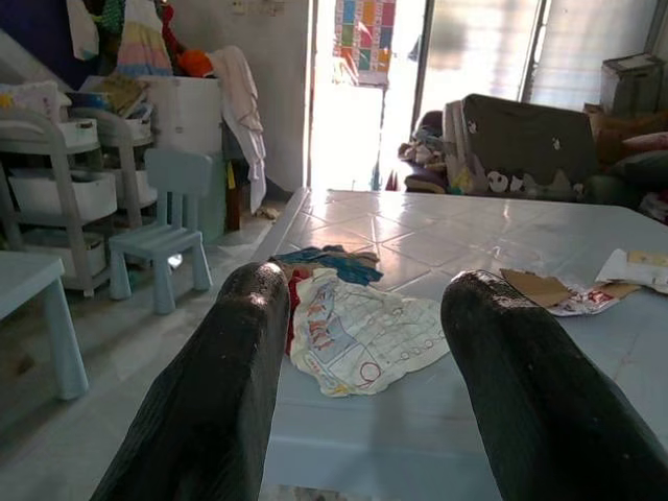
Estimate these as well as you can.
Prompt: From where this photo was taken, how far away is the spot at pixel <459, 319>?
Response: about 3.6 in

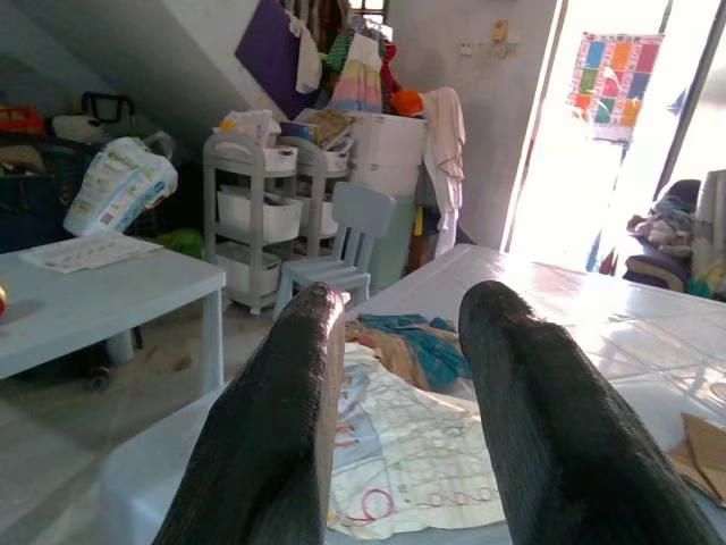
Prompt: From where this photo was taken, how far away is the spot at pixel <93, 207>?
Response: about 56.9 in

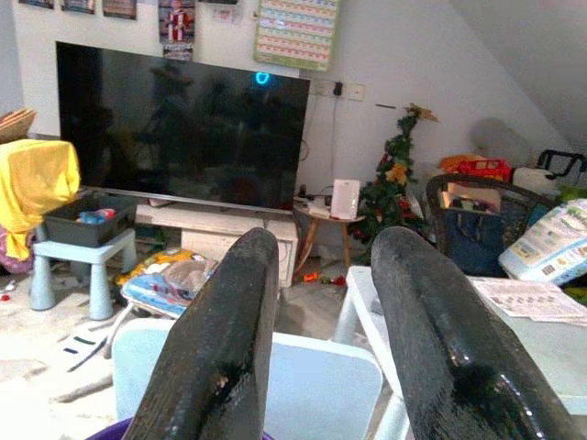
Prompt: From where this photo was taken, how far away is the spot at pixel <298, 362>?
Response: about 19.1 in

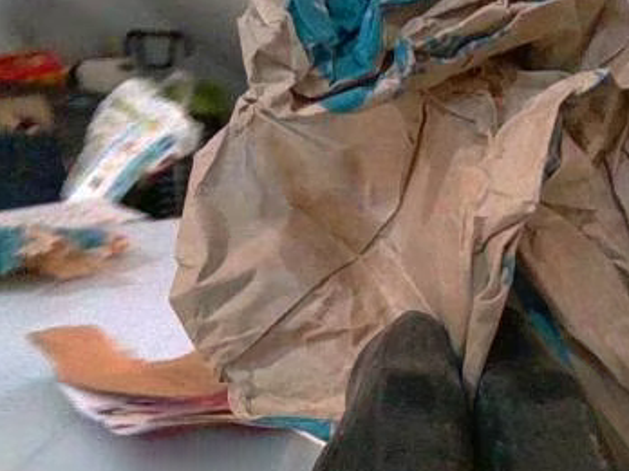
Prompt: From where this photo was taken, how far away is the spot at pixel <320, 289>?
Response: about 5.2 in

